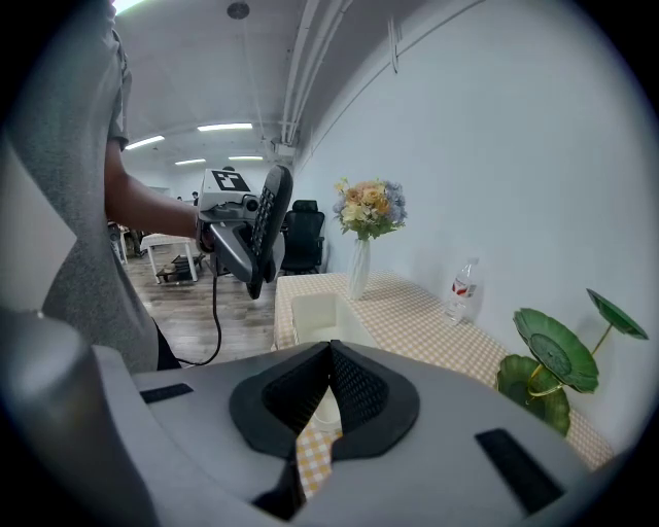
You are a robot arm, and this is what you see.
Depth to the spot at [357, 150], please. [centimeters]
111.2
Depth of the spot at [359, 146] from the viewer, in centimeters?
106.8
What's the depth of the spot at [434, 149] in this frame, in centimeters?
49.6
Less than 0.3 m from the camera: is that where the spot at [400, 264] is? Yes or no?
no
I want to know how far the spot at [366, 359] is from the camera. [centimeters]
8.2
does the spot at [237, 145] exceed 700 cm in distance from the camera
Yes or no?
no
